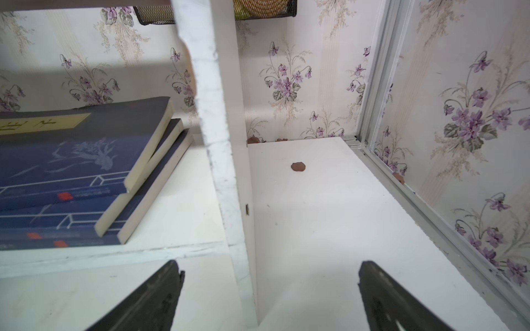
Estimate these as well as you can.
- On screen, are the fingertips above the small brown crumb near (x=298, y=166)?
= no
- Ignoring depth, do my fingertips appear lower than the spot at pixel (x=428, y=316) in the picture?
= no
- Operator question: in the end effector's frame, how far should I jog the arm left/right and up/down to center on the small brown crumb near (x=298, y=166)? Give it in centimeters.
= 6.3 right, 8.5 down
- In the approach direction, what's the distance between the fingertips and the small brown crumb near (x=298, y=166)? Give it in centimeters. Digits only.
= 27.6
